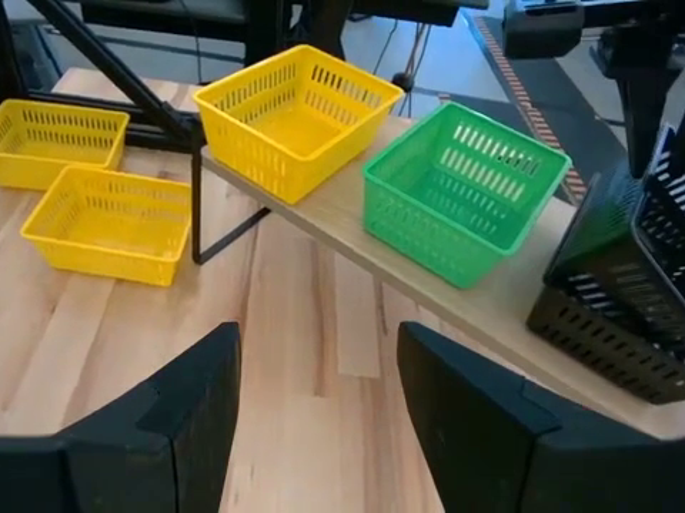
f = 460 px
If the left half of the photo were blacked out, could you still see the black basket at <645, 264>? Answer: Yes.
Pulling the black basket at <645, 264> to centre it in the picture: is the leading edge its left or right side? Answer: Left.
